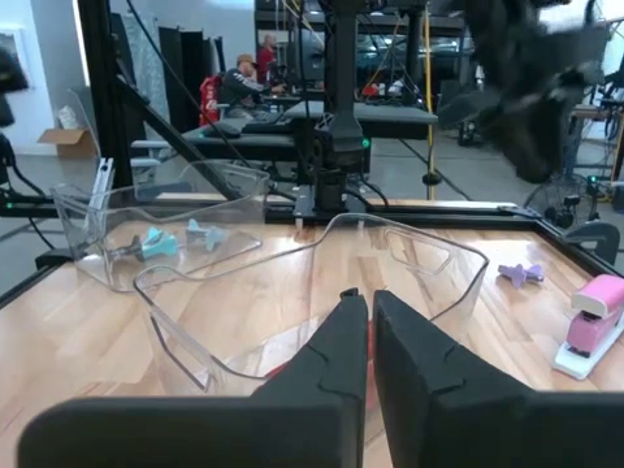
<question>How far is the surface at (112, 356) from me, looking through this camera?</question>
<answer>about 39.2 cm</answer>
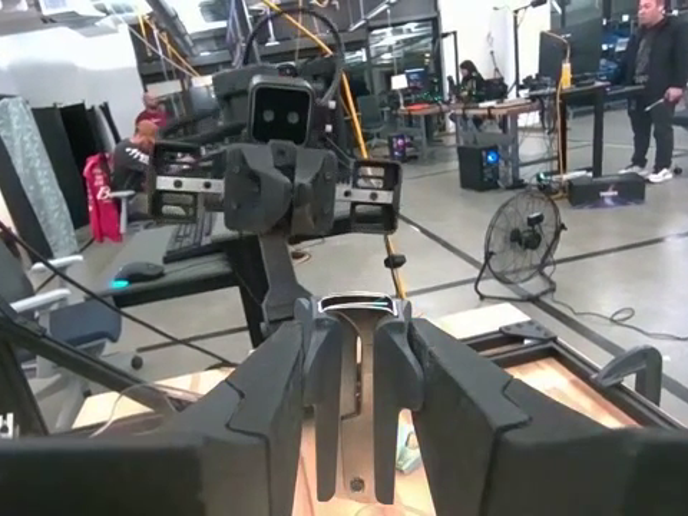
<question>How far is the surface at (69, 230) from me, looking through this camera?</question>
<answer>about 445.1 cm</answer>
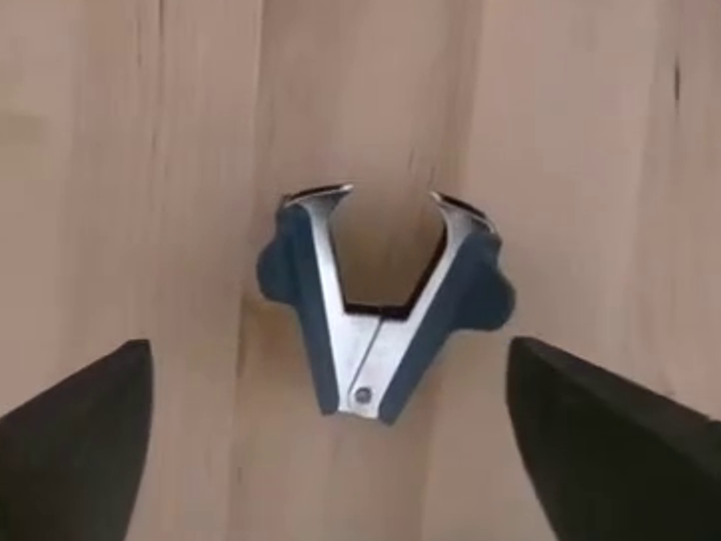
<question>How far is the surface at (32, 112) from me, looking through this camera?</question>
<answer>about 15.2 cm</answer>
